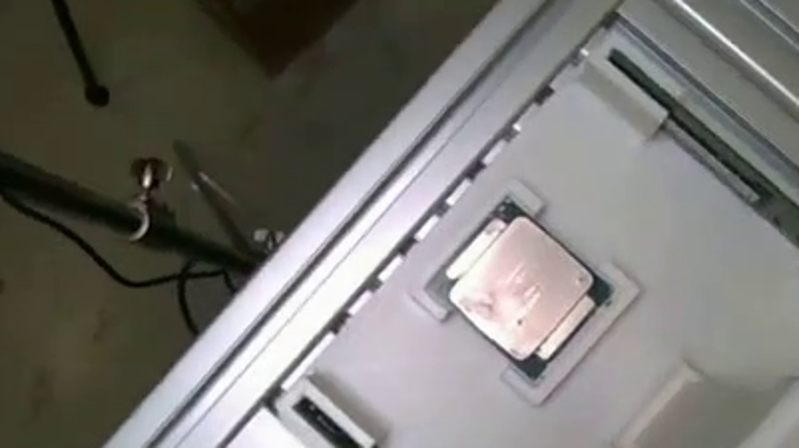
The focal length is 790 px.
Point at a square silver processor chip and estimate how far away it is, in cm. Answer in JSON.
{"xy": [521, 285], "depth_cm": 28.6}
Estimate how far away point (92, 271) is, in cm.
119.9
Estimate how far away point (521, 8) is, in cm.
31.1
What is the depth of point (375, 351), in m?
0.30
